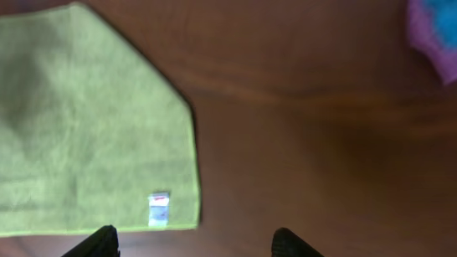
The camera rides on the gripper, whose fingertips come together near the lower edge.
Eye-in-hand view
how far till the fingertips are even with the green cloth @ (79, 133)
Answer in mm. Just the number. 250
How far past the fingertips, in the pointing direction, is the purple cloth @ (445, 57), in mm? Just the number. 248
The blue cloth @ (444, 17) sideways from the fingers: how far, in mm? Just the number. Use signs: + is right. 280
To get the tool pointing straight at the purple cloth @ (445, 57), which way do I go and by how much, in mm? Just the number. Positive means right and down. (281, -40)
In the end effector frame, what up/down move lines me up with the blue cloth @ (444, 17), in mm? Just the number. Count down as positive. -80
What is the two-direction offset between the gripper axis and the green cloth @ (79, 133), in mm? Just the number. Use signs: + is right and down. (-146, 54)
